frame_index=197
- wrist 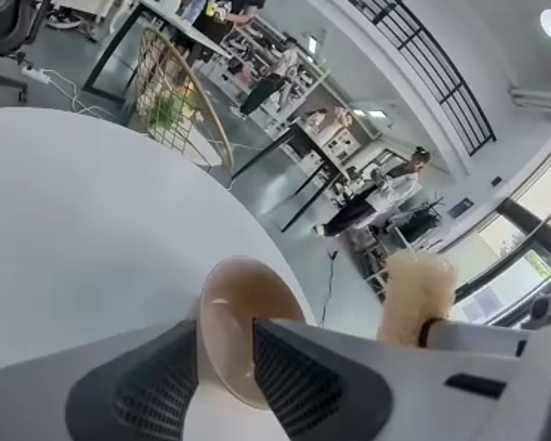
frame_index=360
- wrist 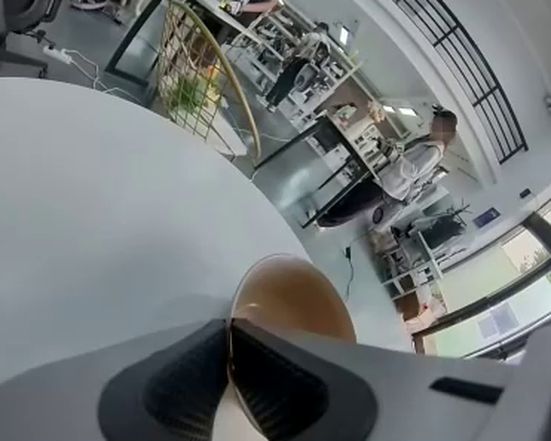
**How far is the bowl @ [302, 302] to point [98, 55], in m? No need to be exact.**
2.0 m

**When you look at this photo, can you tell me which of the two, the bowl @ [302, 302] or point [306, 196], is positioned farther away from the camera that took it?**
point [306, 196]

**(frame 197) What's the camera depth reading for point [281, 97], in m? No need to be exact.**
3.9 m

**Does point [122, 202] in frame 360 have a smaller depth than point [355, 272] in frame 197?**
yes

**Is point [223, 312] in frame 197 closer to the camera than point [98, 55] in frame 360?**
yes

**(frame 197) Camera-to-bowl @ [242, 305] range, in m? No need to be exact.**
0.2 m

